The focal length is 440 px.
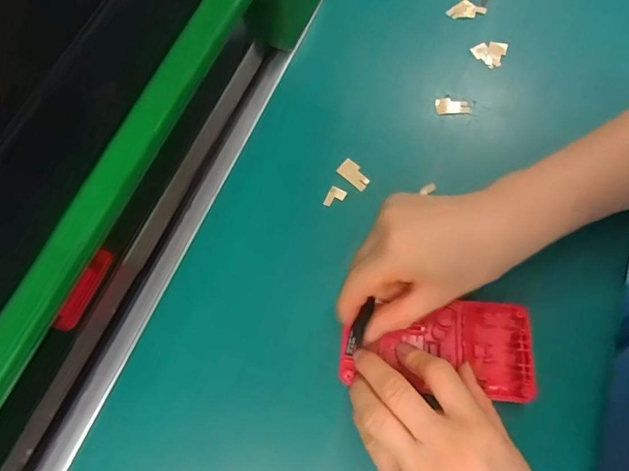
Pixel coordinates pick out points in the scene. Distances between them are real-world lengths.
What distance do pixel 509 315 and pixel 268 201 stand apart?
1.866ft

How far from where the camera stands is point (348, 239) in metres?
0.83

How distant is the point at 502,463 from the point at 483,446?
14 millimetres

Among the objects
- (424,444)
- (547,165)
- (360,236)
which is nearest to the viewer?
(424,444)

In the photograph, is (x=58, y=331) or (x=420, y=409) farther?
(x=58, y=331)

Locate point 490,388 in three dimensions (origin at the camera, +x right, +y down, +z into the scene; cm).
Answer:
(11.3, 9.9, 28.2)

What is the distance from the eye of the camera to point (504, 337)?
0.30 metres

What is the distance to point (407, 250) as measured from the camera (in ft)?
0.83

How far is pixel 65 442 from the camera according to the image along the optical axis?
0.938ft

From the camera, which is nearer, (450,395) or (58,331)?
(450,395)

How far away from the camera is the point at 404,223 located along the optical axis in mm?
253

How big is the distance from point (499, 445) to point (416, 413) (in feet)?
0.14

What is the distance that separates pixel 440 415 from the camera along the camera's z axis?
0.24 m

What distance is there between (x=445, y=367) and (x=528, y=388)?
65mm

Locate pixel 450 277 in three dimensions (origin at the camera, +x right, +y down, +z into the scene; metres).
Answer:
(0.079, 0.024, 0.254)

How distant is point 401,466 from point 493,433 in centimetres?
5.1

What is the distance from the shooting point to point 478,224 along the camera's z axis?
0.815ft

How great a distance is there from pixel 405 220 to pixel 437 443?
120 mm

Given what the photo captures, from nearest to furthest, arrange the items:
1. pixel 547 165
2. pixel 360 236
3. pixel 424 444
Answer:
1. pixel 424 444
2. pixel 547 165
3. pixel 360 236

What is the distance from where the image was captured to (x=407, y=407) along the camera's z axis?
0.24 m

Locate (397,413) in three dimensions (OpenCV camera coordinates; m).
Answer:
(0.046, 0.099, 0.242)

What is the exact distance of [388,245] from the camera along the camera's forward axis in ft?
0.83
